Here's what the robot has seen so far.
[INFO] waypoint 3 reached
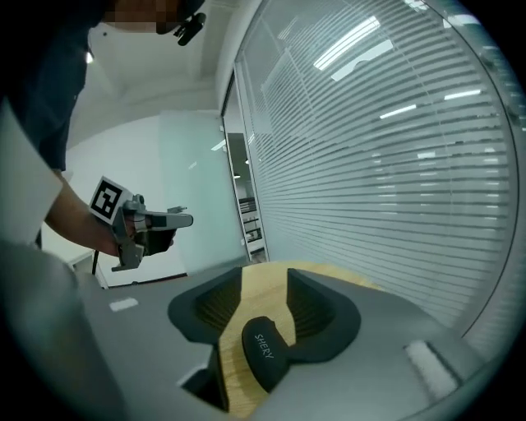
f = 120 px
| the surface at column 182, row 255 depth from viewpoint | 1426 millimetres |
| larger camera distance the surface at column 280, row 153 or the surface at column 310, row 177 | the surface at column 280, row 153 |
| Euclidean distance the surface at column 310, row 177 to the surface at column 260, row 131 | 491 millimetres |
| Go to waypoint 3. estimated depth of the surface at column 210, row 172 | 1574 millimetres |
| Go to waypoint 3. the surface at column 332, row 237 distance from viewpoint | 415 millimetres |
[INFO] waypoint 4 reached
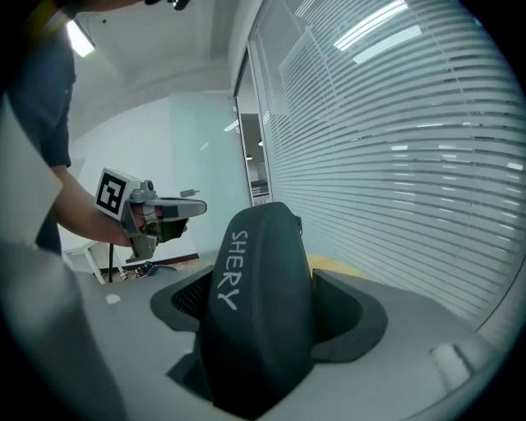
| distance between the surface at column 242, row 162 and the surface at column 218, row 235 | 1111 millimetres |
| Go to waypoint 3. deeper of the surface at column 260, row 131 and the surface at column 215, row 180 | the surface at column 215, row 180 |
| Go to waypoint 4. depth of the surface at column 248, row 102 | 1561 millimetres |
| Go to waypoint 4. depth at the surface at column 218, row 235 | 1732 millimetres |
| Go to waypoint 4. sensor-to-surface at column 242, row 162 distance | 1672 millimetres |
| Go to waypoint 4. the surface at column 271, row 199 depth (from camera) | 950 millimetres |
